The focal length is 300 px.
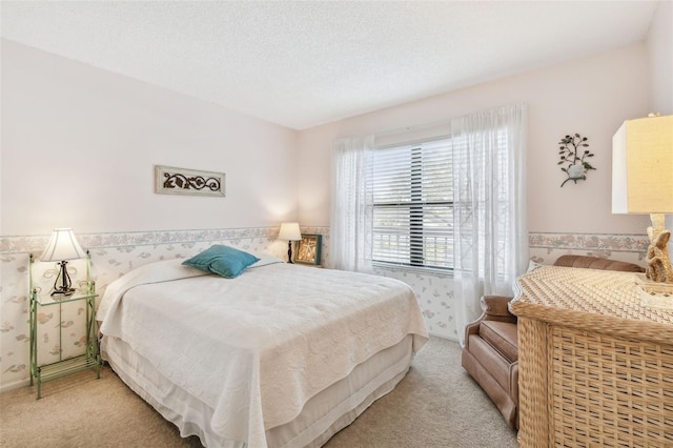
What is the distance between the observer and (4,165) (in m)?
2.25

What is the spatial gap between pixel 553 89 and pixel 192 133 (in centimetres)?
355

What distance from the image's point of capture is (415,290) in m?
3.49

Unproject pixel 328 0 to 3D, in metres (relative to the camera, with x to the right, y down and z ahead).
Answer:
(-0.05, -1.38, 1.88)

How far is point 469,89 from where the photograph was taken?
3.10 m

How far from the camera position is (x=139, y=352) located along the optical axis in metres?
2.01

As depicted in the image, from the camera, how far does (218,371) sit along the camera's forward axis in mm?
1449

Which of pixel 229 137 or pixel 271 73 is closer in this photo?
pixel 271 73

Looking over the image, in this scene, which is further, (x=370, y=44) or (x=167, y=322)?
(x=370, y=44)

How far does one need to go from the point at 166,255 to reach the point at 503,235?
10.9ft

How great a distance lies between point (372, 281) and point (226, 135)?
98.7 inches

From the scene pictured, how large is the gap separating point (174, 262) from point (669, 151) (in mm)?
3196

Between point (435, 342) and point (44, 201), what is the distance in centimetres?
372

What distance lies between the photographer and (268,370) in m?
1.39

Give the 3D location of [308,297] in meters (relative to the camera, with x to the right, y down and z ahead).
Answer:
(-0.19, 0.51, 2.12)

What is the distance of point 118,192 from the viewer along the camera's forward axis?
282 centimetres

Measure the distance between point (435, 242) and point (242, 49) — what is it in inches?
103

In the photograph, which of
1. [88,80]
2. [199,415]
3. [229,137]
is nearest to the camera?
[199,415]

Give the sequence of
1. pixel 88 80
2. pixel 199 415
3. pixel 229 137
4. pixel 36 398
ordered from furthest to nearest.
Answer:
pixel 229 137 > pixel 88 80 > pixel 36 398 > pixel 199 415

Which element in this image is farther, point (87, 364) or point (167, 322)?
point (87, 364)

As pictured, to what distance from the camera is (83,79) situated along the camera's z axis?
8.57ft

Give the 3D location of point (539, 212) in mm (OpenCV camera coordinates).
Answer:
(1821, -99, 2725)

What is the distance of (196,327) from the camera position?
65.4 inches
